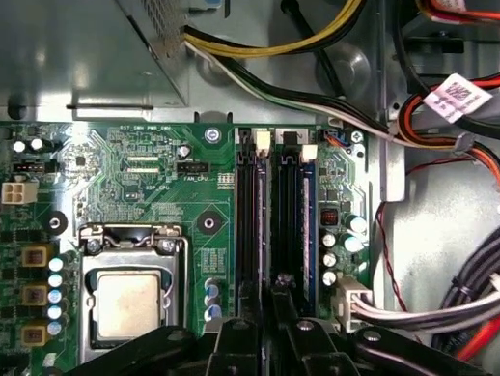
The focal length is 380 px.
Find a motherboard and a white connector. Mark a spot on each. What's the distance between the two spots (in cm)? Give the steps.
Motherboard: at (84, 236), depth ≈ 18.3 cm
White connector: at (348, 288), depth ≈ 17.1 cm
Gap in the image plane ≈ 12.5 cm
Depth gap = 18.3 − 17.1 = 1.2 cm
Total distance = √(gap in the image plane² + depth gap²) = √(12.5² + 1.2²) = 12.6 cm
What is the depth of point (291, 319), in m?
0.111
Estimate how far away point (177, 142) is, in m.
0.190
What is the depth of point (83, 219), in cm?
18.6
